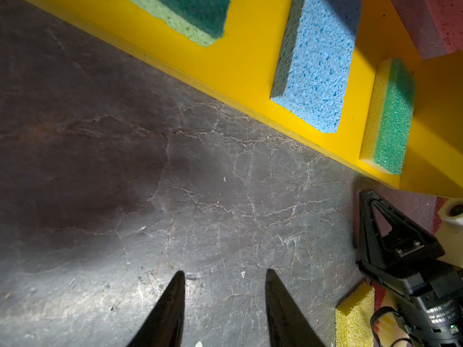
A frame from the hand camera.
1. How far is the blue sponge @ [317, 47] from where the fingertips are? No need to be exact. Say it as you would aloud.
seventeen centimetres
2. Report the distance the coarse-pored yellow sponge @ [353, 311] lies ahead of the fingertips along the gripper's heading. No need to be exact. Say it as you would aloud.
nine centimetres
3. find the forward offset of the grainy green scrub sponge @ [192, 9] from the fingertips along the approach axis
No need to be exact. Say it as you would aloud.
six centimetres
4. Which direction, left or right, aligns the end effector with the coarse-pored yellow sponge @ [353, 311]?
right
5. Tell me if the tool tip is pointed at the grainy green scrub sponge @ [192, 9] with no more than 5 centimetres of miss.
no
